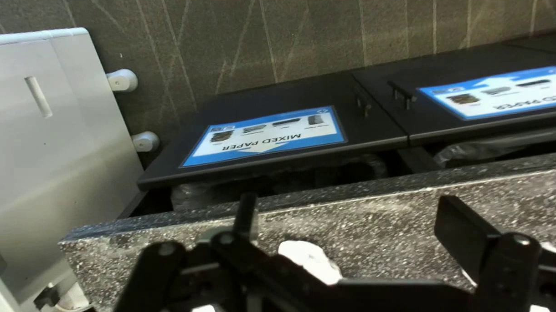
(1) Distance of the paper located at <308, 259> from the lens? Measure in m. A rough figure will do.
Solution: I'd estimate 0.36m.
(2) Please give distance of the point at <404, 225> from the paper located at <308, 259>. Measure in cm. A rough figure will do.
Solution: Roughly 11cm in a straight line.
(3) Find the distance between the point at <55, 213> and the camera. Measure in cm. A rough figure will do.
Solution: The point at <55, 213> sits about 79cm away.
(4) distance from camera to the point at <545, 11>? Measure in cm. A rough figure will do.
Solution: Roughly 102cm.
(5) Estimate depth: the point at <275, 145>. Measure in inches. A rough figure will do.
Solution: Roughly 23in.
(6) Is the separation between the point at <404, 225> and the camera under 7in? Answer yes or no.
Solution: No.
